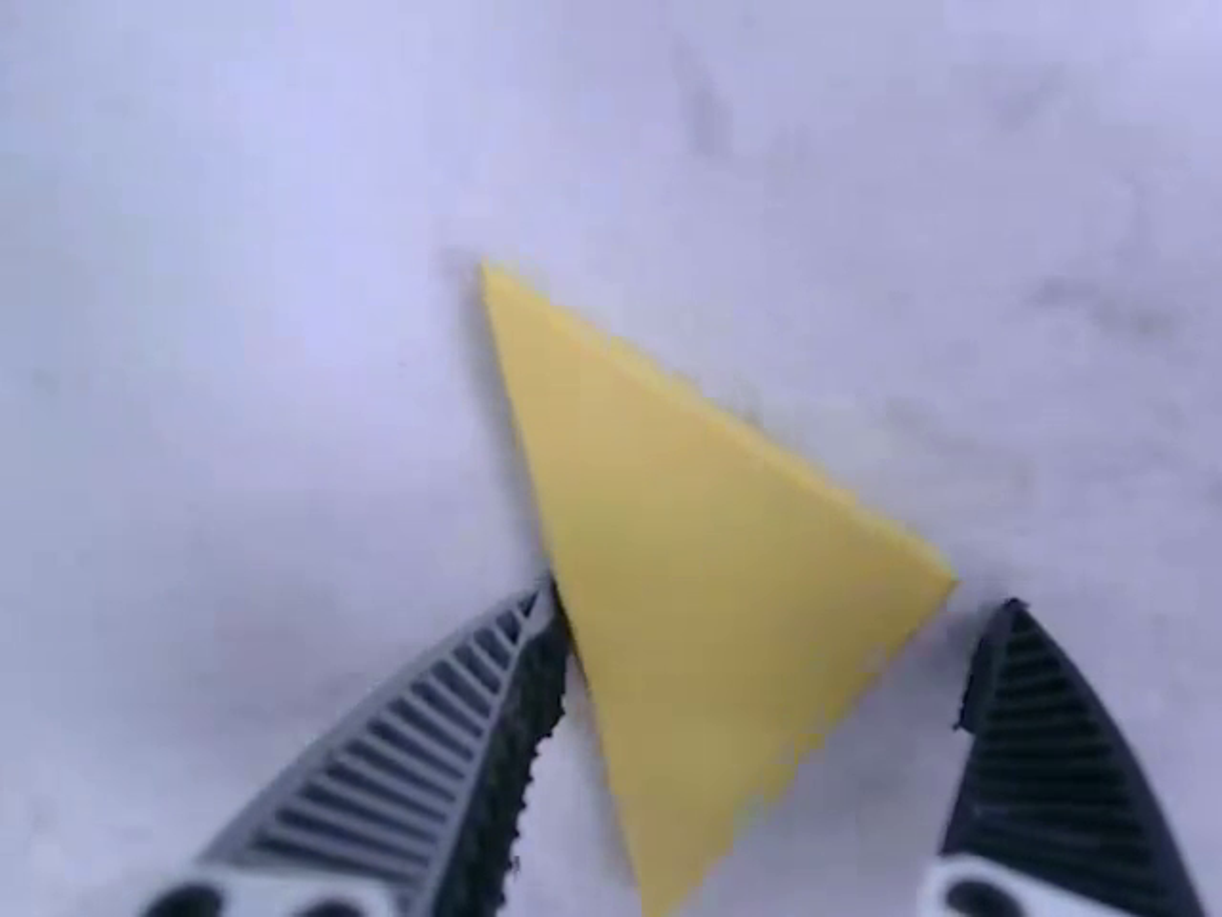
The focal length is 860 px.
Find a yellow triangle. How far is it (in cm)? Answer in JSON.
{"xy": [739, 600], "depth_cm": 12.0}
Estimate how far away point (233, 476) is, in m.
0.128
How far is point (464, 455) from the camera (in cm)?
12.6
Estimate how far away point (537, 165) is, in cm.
11.5
